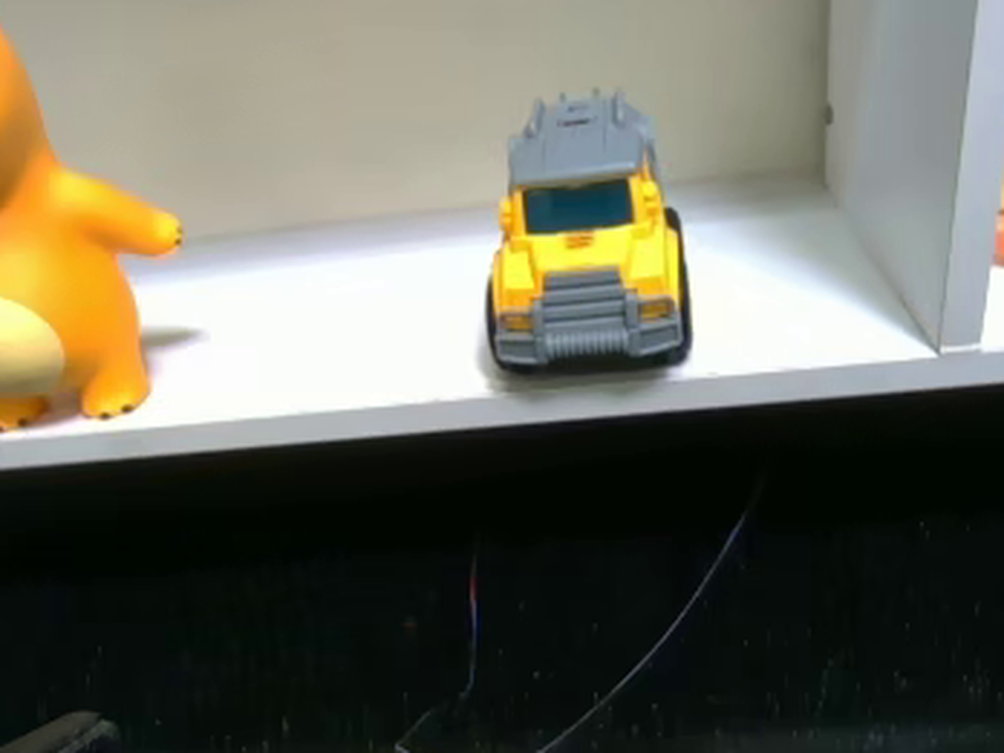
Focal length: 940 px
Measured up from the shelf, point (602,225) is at 47 mm.
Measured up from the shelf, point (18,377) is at 23 mm.
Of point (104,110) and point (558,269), point (104,110) is higher.
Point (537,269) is 41 mm above the shelf.
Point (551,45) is 67 mm above the shelf.
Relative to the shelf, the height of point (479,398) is 0 mm.
